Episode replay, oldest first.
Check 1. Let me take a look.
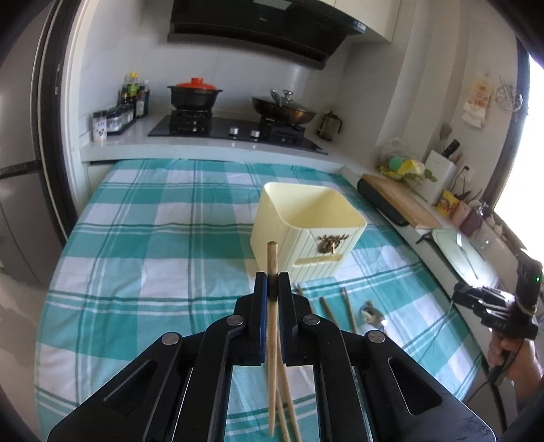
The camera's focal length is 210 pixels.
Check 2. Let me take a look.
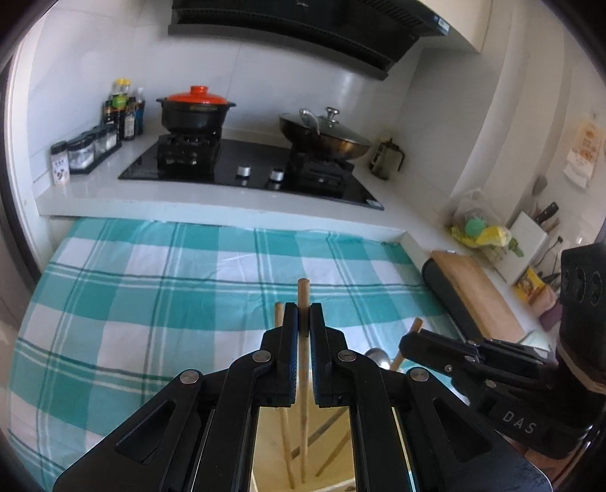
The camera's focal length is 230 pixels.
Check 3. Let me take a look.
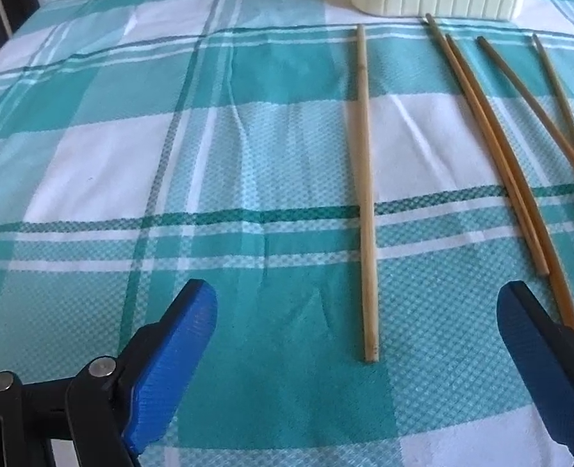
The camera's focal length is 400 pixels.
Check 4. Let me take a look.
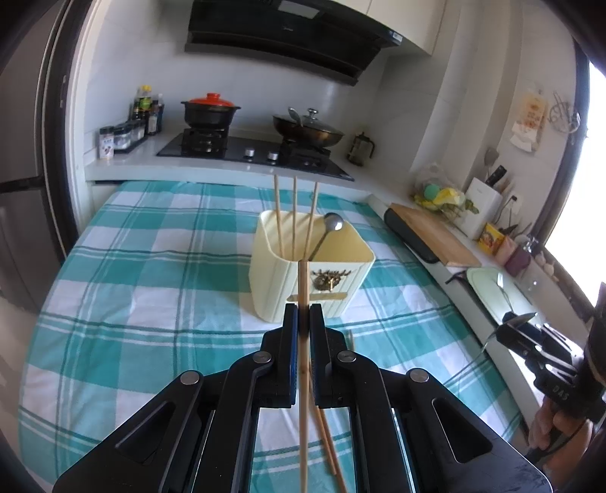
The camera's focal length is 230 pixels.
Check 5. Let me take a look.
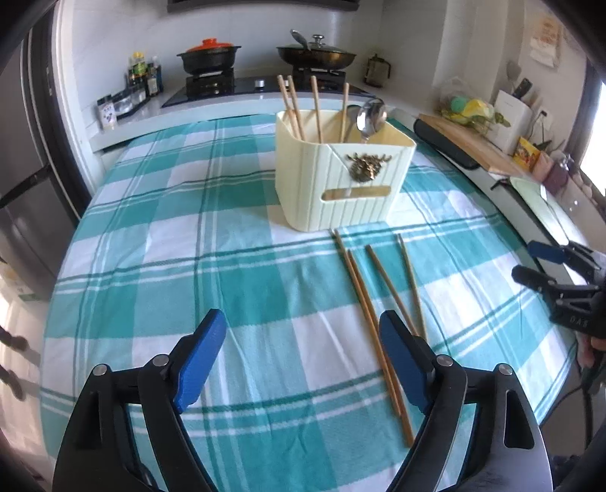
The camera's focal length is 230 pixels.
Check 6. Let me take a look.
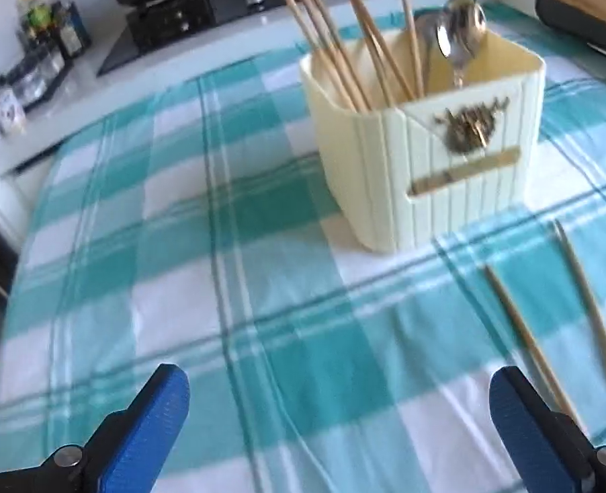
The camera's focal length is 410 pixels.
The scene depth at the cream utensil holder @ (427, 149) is twenty-five centimetres.
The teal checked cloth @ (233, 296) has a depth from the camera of thirty-two centimetres.
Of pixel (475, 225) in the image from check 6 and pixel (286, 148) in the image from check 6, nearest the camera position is pixel (475, 225) in the image from check 6.
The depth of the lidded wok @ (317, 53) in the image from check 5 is sixty centimetres.
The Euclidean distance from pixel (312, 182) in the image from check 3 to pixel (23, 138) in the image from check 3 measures twenty centimetres.
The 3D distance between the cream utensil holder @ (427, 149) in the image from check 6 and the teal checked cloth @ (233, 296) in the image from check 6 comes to eighteen centimetres.
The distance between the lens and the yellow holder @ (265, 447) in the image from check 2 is twenty centimetres.
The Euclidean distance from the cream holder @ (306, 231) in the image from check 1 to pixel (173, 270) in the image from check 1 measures twenty-two centimetres.
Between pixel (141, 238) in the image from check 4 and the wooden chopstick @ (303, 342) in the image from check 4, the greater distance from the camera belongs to pixel (141, 238) in the image from check 4.
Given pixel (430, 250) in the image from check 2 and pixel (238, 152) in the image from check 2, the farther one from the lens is pixel (238, 152) in the image from check 2.
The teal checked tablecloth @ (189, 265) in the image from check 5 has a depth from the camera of twenty-six centimetres.
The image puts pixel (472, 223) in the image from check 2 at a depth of sixty-three centimetres.
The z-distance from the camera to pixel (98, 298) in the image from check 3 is fifteen centimetres.
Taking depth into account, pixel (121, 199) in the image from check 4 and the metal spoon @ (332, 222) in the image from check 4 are fifty-five centimetres apart.
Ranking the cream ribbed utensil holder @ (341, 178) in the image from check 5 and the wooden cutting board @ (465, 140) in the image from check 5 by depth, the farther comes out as the wooden cutting board.
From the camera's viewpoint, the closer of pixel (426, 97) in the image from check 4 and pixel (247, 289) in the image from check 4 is pixel (247, 289) in the image from check 4.
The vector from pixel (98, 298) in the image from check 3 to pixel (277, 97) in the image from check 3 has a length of fourteen centimetres.
